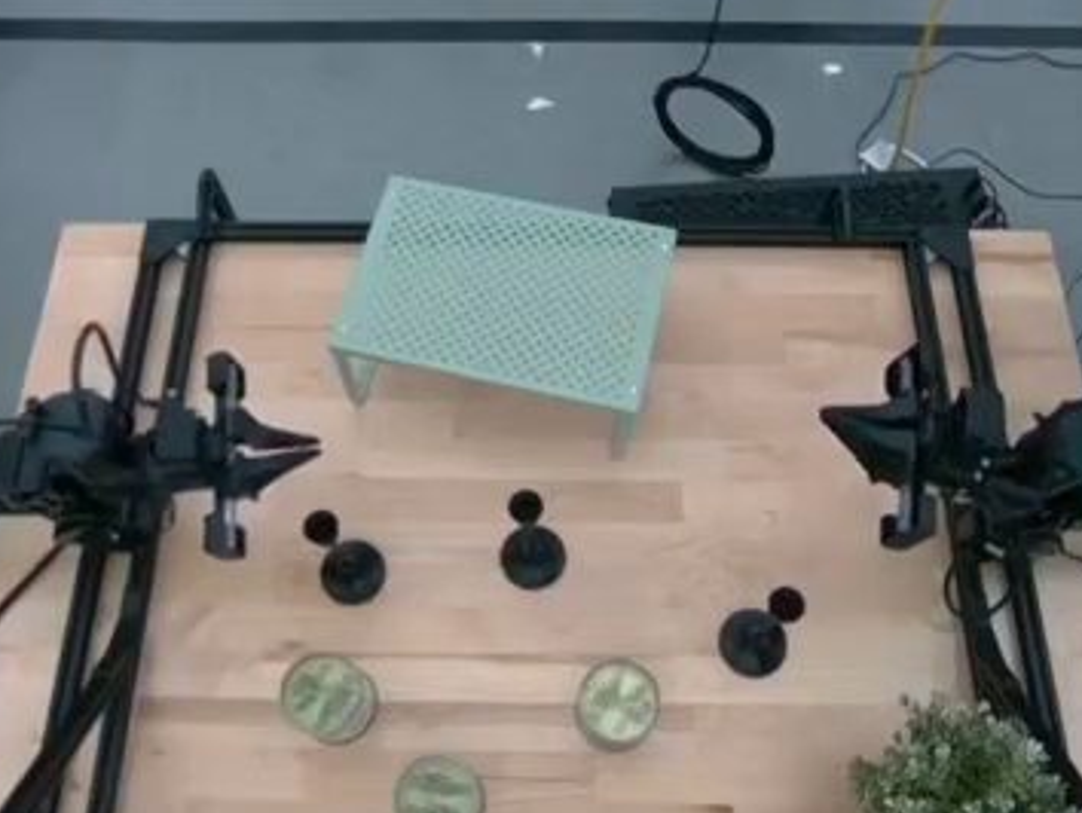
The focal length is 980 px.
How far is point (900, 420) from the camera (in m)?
0.816
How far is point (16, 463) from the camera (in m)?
0.854
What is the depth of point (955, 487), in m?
0.823
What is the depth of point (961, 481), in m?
0.817
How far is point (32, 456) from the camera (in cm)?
85.3
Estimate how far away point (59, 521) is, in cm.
91.4
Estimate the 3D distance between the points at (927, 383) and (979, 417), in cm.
8.6
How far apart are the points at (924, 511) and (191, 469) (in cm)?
59.3
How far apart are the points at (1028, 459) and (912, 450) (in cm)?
9.7
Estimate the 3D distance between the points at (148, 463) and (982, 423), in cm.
69.2
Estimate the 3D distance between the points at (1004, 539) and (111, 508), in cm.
84.9
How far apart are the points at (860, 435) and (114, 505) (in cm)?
68.1
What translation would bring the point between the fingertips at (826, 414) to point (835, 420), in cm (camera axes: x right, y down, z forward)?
0.6, 0.5, -0.7
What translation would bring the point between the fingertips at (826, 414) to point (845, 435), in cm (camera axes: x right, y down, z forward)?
1.6, 1.8, 0.2
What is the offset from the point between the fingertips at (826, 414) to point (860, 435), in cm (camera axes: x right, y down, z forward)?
2.6, 1.8, -0.7
